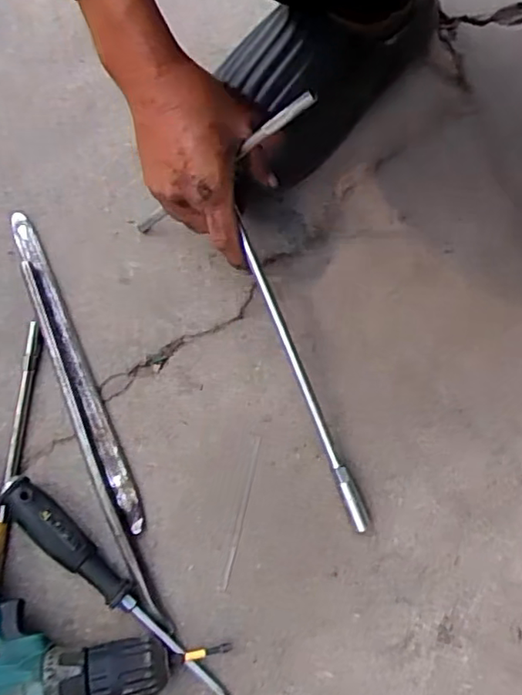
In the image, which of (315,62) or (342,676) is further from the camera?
(315,62)

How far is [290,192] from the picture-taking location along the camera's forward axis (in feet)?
1.734

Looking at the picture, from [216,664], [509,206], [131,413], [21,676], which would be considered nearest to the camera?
[21,676]

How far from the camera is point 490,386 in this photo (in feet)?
1.561

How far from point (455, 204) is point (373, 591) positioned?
0.328 meters

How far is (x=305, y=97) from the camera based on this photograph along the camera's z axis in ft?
1.333

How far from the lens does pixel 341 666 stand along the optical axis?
16.38 inches

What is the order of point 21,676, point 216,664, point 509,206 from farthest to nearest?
point 509,206
point 216,664
point 21,676

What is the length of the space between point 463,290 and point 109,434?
12.29 inches

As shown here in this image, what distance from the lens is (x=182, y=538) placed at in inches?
17.31

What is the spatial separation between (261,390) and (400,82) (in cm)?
32.8

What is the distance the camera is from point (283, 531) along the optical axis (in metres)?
0.444

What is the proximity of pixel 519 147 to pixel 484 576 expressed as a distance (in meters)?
0.375

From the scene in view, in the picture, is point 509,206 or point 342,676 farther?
point 509,206

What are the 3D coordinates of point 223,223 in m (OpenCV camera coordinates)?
(-0.028, -0.091, 0.435)

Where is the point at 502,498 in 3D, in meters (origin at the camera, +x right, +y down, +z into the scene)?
(0.182, 0.114, 0.451)

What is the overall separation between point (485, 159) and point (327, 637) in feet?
1.385

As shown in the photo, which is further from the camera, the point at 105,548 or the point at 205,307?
the point at 205,307

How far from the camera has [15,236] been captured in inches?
20.11

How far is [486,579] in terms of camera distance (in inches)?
17.04

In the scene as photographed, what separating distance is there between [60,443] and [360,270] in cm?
28.2

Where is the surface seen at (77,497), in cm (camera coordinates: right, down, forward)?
(-13.7, 11.1, 44.8)

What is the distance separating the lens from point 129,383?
1.567 ft
